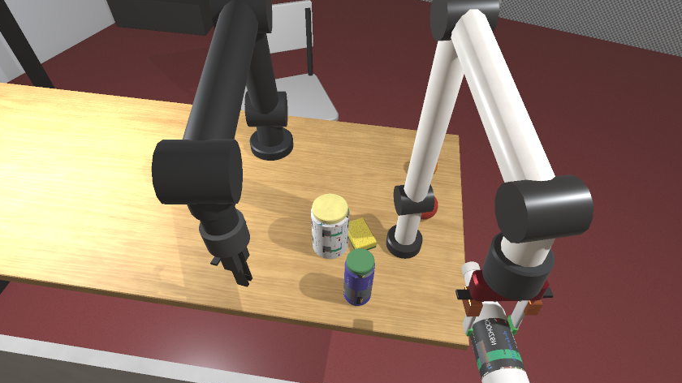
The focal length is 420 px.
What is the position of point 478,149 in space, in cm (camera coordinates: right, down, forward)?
(85.2, -25.8, 257.4)

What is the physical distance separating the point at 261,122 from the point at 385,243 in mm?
478

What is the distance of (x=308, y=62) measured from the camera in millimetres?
2203

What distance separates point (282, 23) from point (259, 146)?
1013 mm

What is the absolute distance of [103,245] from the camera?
1049 millimetres

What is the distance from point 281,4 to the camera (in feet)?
6.408

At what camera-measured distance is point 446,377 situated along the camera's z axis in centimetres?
165.4

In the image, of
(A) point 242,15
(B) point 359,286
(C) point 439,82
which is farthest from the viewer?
(B) point 359,286

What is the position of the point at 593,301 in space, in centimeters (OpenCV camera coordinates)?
(115.6, 50.4, 188.9)

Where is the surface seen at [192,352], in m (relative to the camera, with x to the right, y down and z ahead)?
(-0.608, 0.658, 1.710)

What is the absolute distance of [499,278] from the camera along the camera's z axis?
502mm

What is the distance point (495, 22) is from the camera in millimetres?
575

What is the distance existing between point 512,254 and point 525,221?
0.076m

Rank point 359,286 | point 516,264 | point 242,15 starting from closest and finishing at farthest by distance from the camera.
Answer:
point 516,264 → point 242,15 → point 359,286

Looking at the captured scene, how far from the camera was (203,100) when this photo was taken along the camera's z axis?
26.62 inches

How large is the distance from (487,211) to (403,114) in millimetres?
911

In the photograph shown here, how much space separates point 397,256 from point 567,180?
0.623 meters

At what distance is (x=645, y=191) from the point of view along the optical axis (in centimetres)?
235.7

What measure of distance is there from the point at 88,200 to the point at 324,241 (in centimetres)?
67.8

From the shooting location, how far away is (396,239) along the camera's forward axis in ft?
3.369

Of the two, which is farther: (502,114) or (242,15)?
(242,15)

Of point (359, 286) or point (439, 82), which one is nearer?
point (439, 82)

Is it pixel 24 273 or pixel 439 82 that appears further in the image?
pixel 24 273
